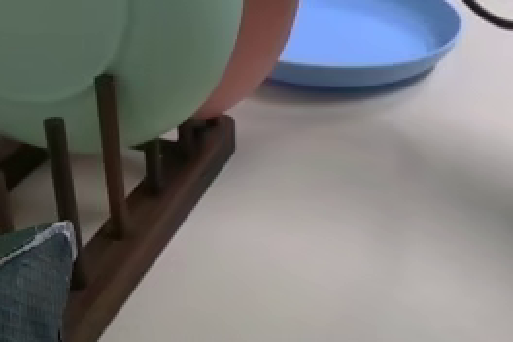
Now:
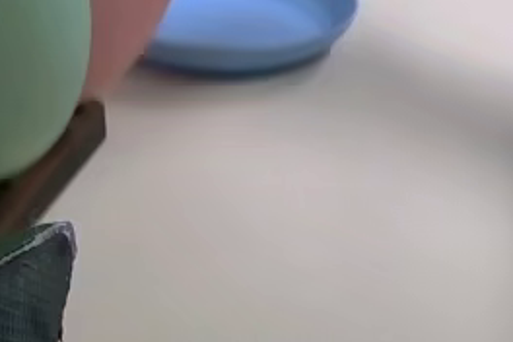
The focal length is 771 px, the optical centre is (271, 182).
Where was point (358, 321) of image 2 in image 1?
[472, 315]
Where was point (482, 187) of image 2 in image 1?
out of view
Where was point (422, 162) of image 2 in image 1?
out of view
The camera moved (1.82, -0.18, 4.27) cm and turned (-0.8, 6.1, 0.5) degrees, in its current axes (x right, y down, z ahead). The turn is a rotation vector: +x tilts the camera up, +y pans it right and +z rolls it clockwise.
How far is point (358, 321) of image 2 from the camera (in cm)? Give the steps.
Match in image 1: (472, 315)
Lens distortion: small
Corrected for the turn = (472, 315) rotated by (0.8, -6.1, -0.5) degrees = (387, 300)
Shift in x = 387 - 358 = 29 px
Pixels from centre = 387 - 271 = 116 px
Depth = (focal length * move right - pixels from centre * move ahead) / shift = (771 * 1.82 - 116 * 4.27) / 29 = (1403.22 - 495.32) / 29 = 907.9 / 29 = 31.3 cm
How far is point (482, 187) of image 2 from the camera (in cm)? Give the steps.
Match in image 1: out of view, so can't triangulate
Depth ≈ 39.1 cm
